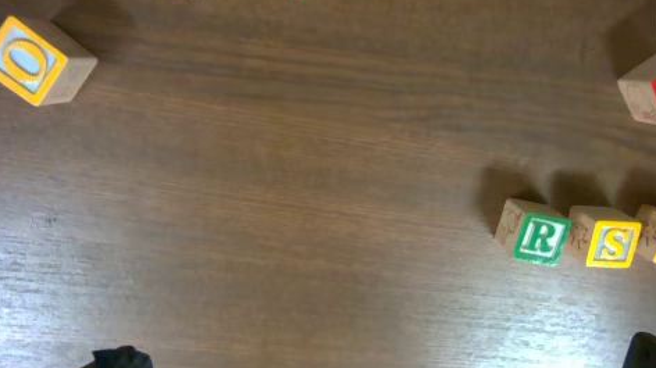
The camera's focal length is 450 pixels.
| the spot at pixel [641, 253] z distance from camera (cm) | 27.0 |
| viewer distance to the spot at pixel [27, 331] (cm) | 30.5 |
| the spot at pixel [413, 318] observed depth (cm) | 30.2 |
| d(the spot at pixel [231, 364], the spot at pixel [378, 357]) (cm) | 10.2 |
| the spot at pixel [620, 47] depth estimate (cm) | 25.7 |
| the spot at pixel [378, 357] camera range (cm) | 31.0 |
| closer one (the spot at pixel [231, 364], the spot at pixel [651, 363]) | spot at pixel [651, 363] |
